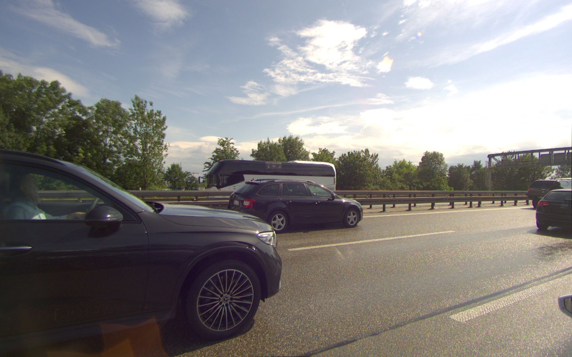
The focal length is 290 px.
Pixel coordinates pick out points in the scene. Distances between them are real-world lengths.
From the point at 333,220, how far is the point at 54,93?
3605 centimetres

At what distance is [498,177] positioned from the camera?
245ft

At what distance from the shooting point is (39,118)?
2742 centimetres

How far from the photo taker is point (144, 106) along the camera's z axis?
106 ft

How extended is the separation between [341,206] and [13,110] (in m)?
34.9

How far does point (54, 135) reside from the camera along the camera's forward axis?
32214 millimetres

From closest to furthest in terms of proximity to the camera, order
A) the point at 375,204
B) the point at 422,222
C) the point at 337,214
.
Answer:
the point at 337,214 → the point at 422,222 → the point at 375,204

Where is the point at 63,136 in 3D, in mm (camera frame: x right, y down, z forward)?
(-22573, -4299, 29393)

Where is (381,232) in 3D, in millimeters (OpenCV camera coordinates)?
(2652, 1421, 8310)

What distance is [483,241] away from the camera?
24.1ft

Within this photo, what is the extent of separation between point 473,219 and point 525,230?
7.66 ft

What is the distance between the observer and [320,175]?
27.3m

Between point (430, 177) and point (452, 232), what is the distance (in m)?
53.8

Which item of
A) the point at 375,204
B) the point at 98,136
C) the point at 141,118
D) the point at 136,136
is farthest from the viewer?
the point at 136,136

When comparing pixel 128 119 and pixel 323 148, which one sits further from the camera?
pixel 323 148

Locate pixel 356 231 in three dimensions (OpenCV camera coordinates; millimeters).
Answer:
(1899, 1366, 8205)

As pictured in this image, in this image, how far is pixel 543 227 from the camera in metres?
9.72

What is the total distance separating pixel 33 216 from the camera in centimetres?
316

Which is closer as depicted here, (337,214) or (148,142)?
(337,214)

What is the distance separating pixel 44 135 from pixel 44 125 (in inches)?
231

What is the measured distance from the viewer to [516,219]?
39.3 feet

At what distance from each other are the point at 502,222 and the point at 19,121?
39869mm
